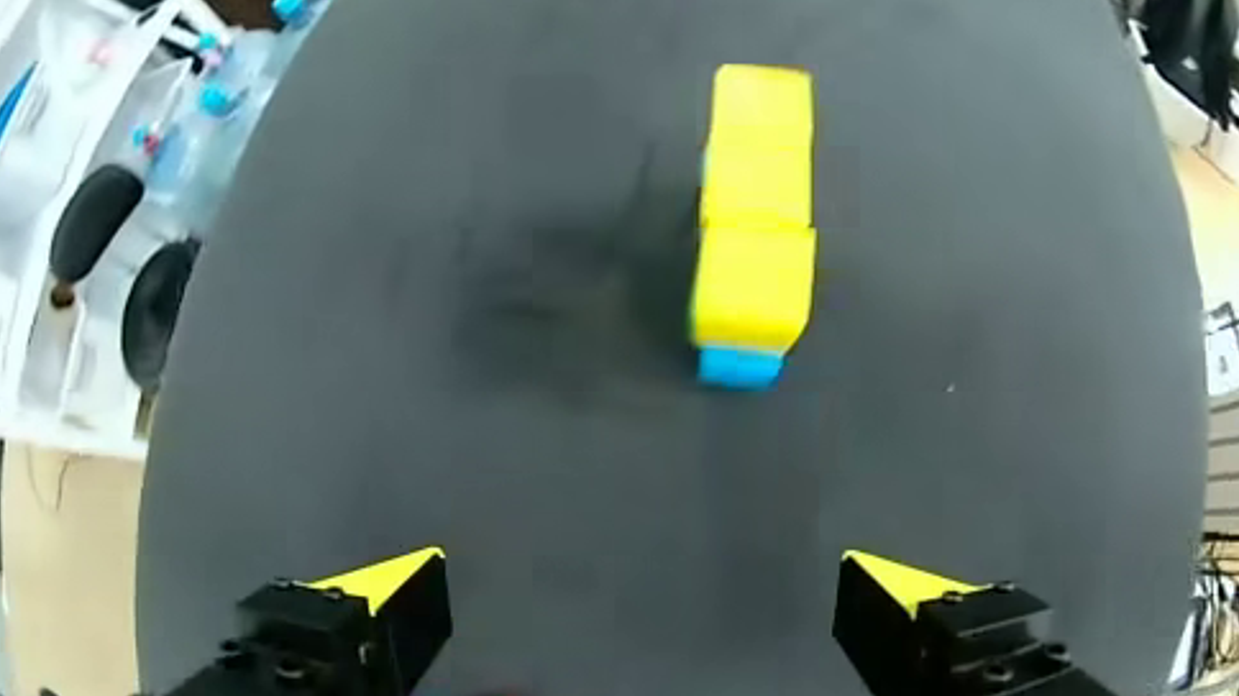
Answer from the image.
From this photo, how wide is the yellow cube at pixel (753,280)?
Just about 3.3 centimeters.

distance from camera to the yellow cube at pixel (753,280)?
About 14.5 centimeters.

